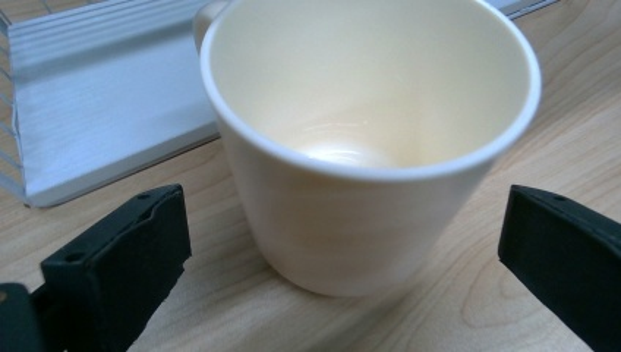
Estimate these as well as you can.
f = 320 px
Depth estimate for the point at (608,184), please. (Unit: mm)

approximately 163 millimetres

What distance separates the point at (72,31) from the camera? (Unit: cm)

approximately 20.7 centimetres

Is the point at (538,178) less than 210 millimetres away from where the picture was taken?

yep

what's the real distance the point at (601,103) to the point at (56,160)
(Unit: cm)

approximately 30.7 centimetres

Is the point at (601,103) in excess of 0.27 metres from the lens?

nope

